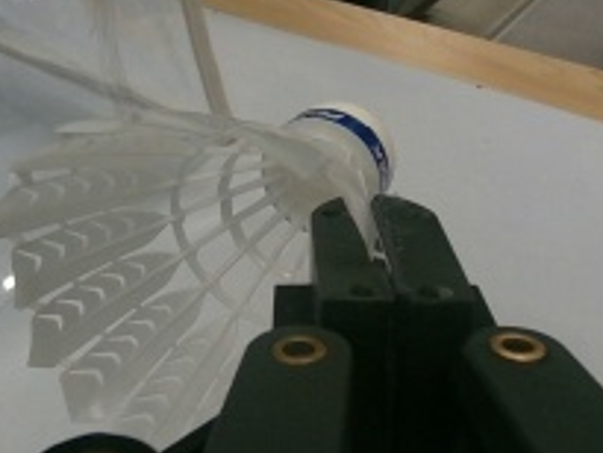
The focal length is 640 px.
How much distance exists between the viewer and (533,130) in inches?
13.62

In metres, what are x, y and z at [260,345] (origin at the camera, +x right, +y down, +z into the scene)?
(-0.005, 0.014, 0.076)

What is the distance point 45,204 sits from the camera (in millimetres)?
151

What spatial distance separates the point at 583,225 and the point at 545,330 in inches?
2.75

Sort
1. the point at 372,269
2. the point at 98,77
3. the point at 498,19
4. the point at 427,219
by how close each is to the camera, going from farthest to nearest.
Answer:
1. the point at 498,19
2. the point at 98,77
3. the point at 427,219
4. the point at 372,269

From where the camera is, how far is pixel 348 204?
0.135m

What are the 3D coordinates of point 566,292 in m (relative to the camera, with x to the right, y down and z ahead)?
(0.110, 0.028, 0.261)

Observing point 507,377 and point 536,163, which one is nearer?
point 507,377

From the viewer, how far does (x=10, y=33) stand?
0.420m

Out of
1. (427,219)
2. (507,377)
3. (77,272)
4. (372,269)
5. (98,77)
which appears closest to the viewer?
(507,377)

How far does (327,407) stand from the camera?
6.5cm

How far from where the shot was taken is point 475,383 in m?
0.070

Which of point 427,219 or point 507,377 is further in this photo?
point 427,219

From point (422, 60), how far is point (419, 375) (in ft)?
1.284

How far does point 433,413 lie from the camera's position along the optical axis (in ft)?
0.272

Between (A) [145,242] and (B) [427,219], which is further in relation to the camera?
(A) [145,242]

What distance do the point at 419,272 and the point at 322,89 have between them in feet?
0.988

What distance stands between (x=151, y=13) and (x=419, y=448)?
0.310m

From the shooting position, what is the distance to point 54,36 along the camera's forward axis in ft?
1.361

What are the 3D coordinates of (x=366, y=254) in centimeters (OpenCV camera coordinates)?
(1.0, 0.4, 9.9)

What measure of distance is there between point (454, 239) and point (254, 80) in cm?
16.9

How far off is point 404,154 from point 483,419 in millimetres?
273

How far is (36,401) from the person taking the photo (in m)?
0.229
